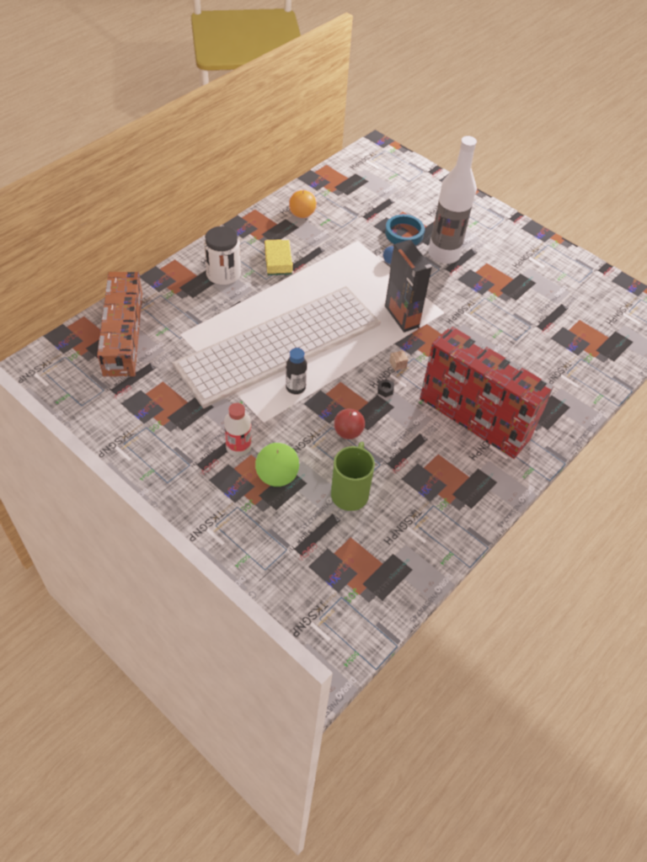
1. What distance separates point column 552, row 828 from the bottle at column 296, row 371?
1.36 m.
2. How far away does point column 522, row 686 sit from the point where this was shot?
2.28 m.
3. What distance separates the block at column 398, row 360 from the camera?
1.69 m.
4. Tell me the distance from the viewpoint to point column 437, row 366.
1.57 m.
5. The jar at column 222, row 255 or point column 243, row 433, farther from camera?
The jar at column 222, row 255.
